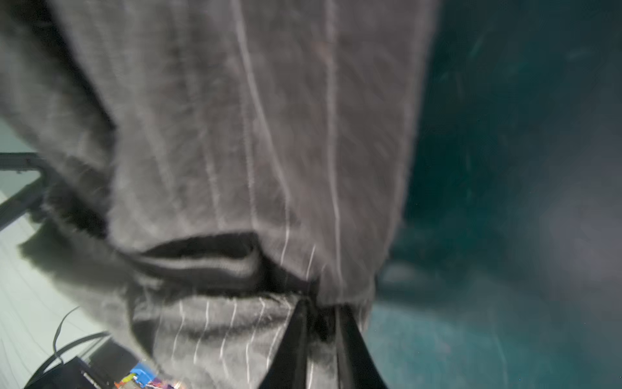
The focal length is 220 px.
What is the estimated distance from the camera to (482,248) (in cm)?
6.2

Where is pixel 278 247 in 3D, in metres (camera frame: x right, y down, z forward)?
(-0.014, 0.021, 0.085)

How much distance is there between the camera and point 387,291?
8.7 centimetres

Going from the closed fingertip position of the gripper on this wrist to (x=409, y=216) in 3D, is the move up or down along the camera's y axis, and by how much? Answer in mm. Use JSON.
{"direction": "up", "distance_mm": 43}

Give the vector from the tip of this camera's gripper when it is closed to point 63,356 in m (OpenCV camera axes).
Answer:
(-0.375, 0.184, 0.231)

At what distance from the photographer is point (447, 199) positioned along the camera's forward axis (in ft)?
0.20

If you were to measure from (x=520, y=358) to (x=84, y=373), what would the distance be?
51.5 centimetres

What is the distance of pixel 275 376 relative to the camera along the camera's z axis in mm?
64

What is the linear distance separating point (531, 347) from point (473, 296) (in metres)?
0.02

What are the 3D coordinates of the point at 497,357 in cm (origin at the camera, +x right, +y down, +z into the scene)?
(6.5, 5.7, 7.8)

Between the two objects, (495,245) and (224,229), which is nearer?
(495,245)

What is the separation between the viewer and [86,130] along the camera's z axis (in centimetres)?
6.7

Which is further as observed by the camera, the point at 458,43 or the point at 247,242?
the point at 247,242

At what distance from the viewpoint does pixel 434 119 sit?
53 millimetres

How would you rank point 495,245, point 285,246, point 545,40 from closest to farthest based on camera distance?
point 545,40 → point 495,245 → point 285,246

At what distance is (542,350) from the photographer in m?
0.07

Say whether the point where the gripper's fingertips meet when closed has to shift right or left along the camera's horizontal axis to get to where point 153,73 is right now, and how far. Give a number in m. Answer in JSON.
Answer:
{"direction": "left", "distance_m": 0.038}

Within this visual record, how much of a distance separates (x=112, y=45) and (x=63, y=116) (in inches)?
1.15

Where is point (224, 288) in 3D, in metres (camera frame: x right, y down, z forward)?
(-0.044, 0.045, 0.105)

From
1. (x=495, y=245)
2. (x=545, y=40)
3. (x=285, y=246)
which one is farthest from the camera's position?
(x=285, y=246)

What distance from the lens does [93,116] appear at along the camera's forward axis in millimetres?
65

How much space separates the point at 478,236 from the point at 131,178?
0.346ft

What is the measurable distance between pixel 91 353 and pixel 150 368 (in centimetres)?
34.4

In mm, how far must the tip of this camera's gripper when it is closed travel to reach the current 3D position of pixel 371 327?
30

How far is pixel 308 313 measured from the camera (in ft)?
0.28

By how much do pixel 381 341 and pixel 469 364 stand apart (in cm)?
3.4

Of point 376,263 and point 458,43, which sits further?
point 376,263
